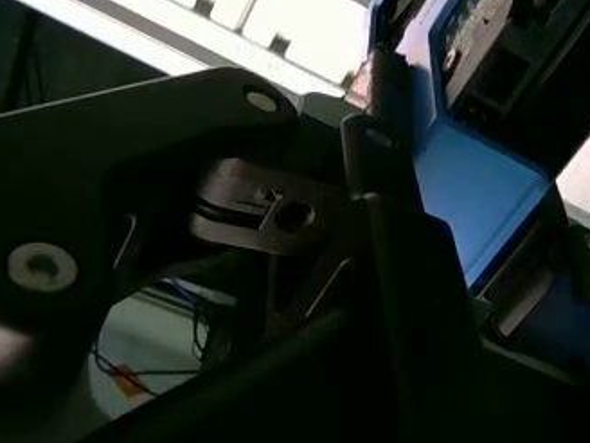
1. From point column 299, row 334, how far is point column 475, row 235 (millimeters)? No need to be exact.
~59 mm.
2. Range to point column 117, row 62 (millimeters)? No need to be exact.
~1253 mm.
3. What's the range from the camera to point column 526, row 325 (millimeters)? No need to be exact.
~118 mm.
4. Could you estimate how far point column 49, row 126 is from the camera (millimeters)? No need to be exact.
~89 mm.
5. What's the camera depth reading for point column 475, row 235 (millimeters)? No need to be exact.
~129 mm.
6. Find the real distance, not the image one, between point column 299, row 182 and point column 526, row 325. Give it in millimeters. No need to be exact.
~46 mm.
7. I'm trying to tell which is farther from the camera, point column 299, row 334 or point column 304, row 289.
Point column 304, row 289.
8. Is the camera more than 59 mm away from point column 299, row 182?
Yep.
